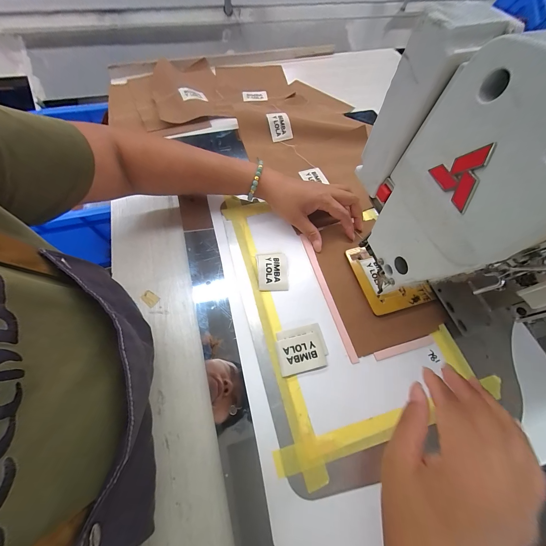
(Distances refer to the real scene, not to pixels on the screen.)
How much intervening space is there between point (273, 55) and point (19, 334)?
809 millimetres

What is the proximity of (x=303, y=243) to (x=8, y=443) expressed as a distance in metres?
0.336

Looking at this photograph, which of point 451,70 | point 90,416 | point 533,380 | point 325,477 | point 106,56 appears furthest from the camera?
point 106,56

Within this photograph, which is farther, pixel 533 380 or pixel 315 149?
pixel 315 149

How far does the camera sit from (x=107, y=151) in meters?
0.296

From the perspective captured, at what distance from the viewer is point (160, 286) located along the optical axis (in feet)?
1.116

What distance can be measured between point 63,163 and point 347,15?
131.1 centimetres

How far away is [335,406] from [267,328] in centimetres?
11.9

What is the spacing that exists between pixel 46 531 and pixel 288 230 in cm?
35.5

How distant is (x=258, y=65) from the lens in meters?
0.630

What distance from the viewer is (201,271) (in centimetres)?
33.5

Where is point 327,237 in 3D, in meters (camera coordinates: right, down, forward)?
(0.086, -0.055, 0.363)

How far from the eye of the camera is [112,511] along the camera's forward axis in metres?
0.159

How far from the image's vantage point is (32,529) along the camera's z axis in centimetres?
12.9

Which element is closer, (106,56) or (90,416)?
(90,416)

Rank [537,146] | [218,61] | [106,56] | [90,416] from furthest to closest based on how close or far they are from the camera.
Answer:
[106,56] → [218,61] → [90,416] → [537,146]

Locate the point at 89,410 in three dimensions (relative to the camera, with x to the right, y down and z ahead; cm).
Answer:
(-14.2, 10.7, 17.8)

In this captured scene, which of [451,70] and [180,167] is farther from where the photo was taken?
[180,167]

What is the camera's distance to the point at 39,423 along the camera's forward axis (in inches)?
6.14

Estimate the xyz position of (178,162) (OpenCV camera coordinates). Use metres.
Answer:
(-0.132, -0.154, 0.320)

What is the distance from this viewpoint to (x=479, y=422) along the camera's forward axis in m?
0.167

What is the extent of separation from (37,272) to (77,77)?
1117mm

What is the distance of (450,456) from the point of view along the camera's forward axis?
15.0 centimetres
